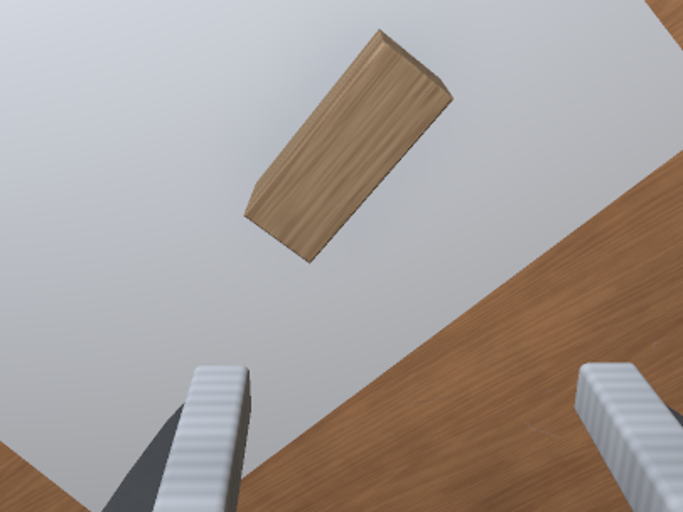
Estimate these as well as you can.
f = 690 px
Is the block @ 346,147 nearer to the point the photo was taken from than the point at 521,445?
[a] No [b] Yes

b

Find the depth of the point at 520,258.
[a] 520 millimetres [b] 337 millimetres

b

What's the depth to the point at 579,453?
[a] 784 millimetres [b] 1593 millimetres [c] 3239 millimetres [d] 385 millimetres

d

I want to know how far the point at 103,150 is from the camera.
[a] 627 millimetres [b] 316 millimetres

b

